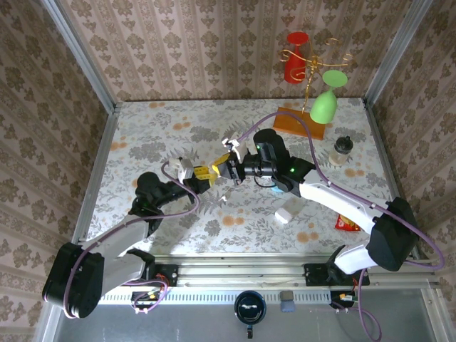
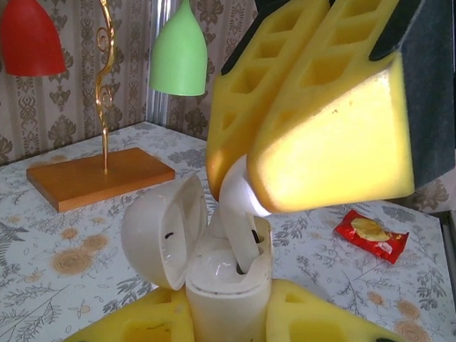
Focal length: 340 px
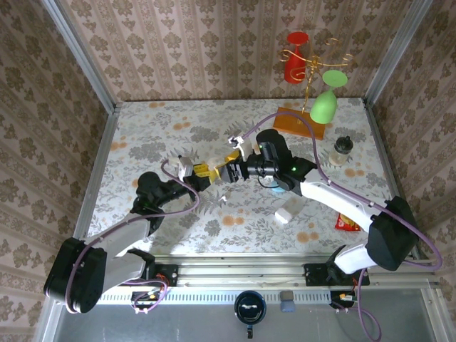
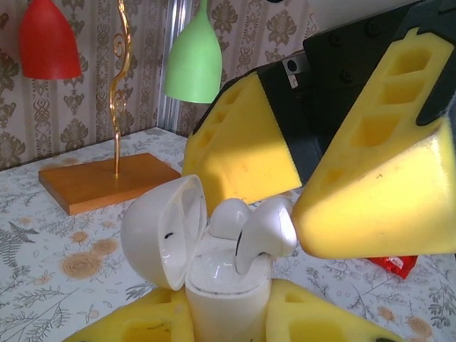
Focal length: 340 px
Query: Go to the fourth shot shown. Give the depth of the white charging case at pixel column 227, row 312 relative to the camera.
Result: It's 7.3 centimetres away.
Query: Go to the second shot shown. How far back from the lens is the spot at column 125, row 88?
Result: Its depth is about 81.8 centimetres.
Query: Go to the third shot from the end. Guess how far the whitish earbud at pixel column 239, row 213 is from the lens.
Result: I'd estimate 7.8 centimetres.
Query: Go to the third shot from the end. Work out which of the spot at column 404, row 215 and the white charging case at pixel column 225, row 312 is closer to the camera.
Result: The closer one is the white charging case at pixel column 225, row 312.
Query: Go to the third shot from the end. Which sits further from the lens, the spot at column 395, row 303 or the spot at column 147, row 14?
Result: My answer is the spot at column 147, row 14.
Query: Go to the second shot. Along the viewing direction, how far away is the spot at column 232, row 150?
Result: Close to 8.3 centimetres.
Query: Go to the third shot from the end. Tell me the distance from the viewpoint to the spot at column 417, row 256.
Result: 52.3 centimetres from the camera.
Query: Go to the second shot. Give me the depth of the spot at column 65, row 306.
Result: I'd say 34.4 centimetres.
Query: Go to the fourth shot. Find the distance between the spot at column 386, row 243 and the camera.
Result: It's roughly 8.0 centimetres from the lens.
